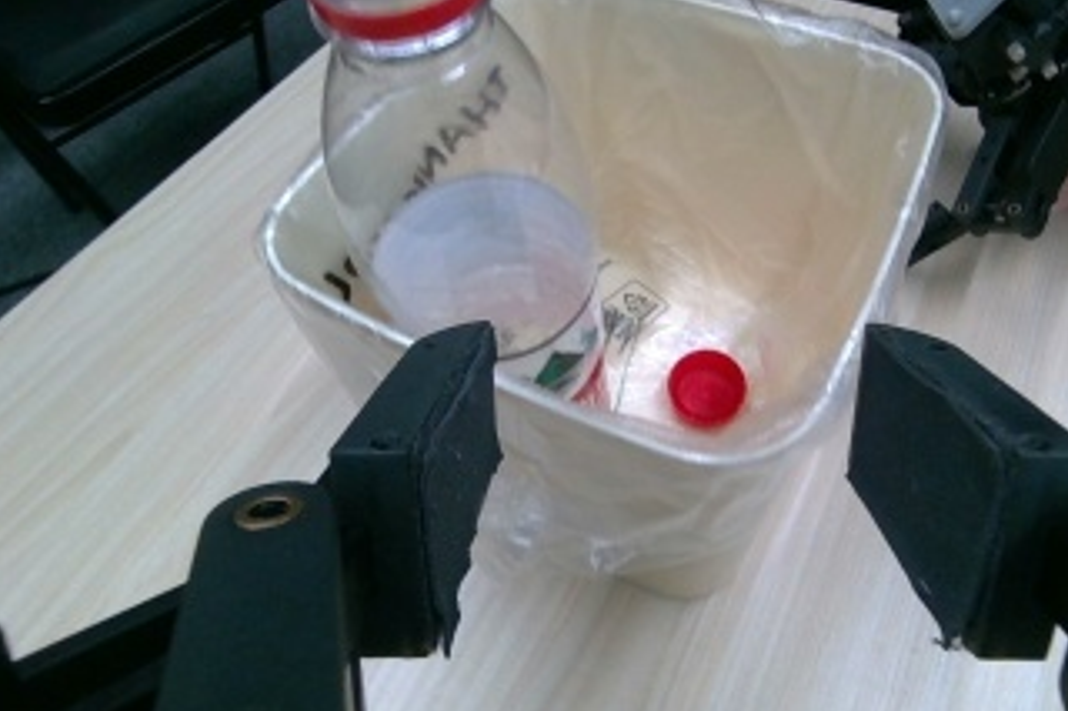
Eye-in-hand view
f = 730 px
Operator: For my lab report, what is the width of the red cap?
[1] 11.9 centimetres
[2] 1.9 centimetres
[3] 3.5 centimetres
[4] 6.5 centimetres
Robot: 3
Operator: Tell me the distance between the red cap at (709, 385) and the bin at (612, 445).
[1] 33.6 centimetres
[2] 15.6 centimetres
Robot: 2
